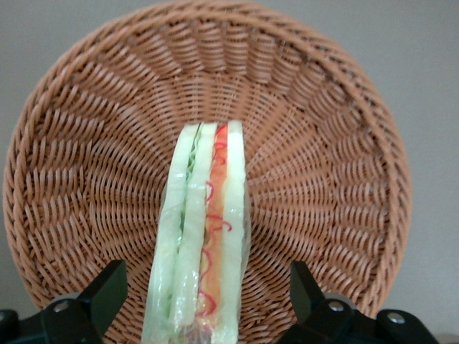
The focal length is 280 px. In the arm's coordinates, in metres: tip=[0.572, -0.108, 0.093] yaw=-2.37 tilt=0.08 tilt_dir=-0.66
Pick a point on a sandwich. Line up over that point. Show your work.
Sandwich: pixel (204, 214)
Spot straight below the gripper: (210, 264)
Gap right in the picture: about -0.003 m
Gap up in the picture: about 0.030 m
Picture right, in the arm's axes = (cos(yaw), sin(yaw)) = (cos(-2.37), sin(-2.37)) = (-0.717, -0.697)
Picture up, in the arm's axes = (-sin(yaw), cos(yaw)) = (0.697, -0.717)
Move = gap right * picture right + gap up * picture up = -0.003 * (-0.717, -0.697) + 0.030 * (0.697, -0.717) = (0.023, -0.019) m
New position = tip + move = (0.572, -0.108) + (0.023, -0.019) = (0.595, -0.127) m
Length of the move = sqrt(0.023^2 + (-0.019)^2) = 0.030 m
Lined up to begin with (within 0.02 m)? 0.030 >= 0.02, so no
